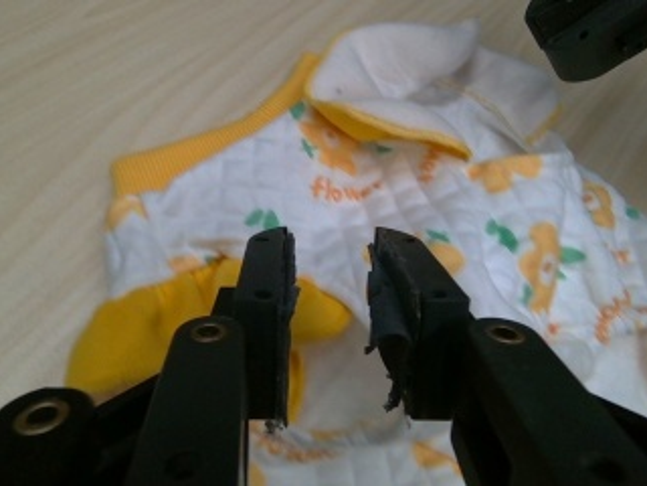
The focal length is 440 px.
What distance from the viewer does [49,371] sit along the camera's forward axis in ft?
0.435

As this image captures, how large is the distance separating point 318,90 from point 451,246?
76mm

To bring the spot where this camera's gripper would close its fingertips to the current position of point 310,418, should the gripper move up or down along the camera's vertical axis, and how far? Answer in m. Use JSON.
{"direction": "down", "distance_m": 0.047}

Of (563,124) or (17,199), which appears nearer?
(17,199)

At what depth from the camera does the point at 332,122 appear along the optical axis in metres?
0.165

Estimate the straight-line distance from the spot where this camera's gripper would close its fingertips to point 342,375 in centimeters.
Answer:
4.4

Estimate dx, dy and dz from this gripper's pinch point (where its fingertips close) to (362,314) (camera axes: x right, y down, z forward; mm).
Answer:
(10, 14, 21)

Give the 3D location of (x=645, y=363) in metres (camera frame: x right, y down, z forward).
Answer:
(0.121, 0.045, 0.172)

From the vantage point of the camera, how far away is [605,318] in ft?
0.530

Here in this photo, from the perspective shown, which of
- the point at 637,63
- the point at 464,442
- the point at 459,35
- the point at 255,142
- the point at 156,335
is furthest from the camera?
the point at 637,63

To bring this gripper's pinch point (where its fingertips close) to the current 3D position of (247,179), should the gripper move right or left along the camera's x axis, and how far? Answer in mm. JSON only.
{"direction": "left", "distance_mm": 31}

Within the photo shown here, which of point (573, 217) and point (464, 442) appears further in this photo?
point (573, 217)

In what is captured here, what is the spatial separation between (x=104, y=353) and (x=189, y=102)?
0.122 metres

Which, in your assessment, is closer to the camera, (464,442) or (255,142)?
(464,442)

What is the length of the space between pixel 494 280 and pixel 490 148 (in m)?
0.066

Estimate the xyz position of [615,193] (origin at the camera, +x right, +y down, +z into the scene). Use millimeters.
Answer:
(129, -22, 201)

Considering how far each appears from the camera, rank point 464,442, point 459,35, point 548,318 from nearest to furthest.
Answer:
point 464,442, point 548,318, point 459,35

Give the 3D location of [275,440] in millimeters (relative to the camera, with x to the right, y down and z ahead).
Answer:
(-14, 59, 131)

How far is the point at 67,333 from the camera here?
5.46 inches

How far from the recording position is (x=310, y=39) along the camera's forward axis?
227 mm

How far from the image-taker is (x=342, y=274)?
0.467ft

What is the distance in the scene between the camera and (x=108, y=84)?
0.189 metres

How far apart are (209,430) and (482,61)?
0.208m

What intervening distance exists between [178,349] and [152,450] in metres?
0.019

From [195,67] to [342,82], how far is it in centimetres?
7.6

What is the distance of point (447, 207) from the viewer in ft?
0.517

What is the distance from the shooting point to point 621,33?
0.154 metres
